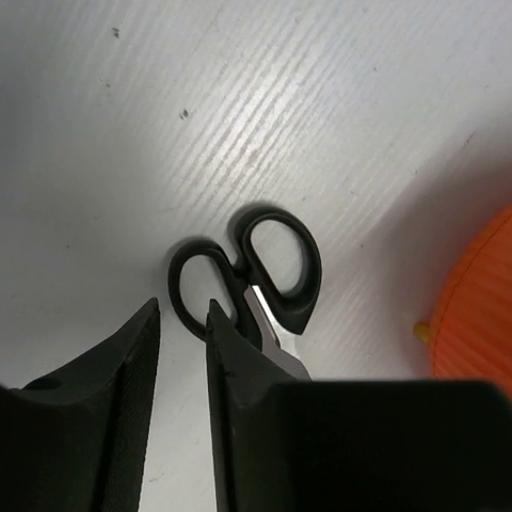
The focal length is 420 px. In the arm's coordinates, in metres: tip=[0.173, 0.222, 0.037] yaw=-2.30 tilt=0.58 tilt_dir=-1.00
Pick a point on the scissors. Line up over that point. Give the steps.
Scissors: pixel (271, 317)
Spot straight below the gripper: (174, 284)
Gap right in the picture ≈ 0.043 m
Gap up in the picture ≈ -0.019 m
Picture right, in the arm's axes = (cos(yaw), sin(yaw)) = (cos(-2.30), sin(-2.30)) = (-0.666, -0.746)
Picture up, in the arm's axes = (-sin(yaw), cos(yaw)) = (0.746, -0.666)
Move = gap right × picture right + gap up × picture up = 0.043 × (-0.666, -0.746) + (-0.019) × (0.746, -0.666) = (-0.043, -0.019) m
New position = tip + move = (0.173, 0.222) + (-0.043, -0.019) = (0.130, 0.203) m
Length of the move = √((-0.043)² + (-0.019)²) = 0.047 m
Lined up to begin with (within 0.02 m)? 0.047 ≥ 0.02, so no
